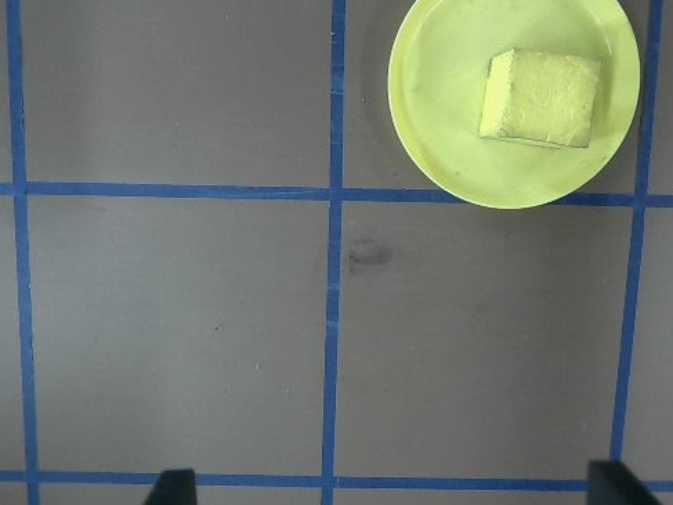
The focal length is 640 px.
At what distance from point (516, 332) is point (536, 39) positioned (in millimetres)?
228

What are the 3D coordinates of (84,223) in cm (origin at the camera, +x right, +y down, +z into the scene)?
(-19.6, -2.3, 50.0)

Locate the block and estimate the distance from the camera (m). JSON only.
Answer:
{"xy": [541, 97], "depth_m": 0.423}

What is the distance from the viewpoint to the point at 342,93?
0.48m

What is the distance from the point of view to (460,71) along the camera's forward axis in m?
0.48

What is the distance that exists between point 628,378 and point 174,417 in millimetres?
372

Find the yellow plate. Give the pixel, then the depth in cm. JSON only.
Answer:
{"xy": [448, 75], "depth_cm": 47.8}

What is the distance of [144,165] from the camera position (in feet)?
1.61

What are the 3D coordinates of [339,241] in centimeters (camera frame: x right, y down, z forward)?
(0.2, -0.9, 50.2)

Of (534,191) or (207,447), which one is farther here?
(207,447)

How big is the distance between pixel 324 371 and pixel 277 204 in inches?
5.54

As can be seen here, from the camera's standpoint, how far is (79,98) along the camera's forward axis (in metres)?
0.48

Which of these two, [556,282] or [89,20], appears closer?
[89,20]

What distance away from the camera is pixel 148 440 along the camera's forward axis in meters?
0.53

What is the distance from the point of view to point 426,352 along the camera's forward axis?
517 millimetres

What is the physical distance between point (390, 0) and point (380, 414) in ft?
1.06

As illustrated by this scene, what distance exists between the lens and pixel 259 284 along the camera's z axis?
50.8 cm

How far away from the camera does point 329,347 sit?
0.52m
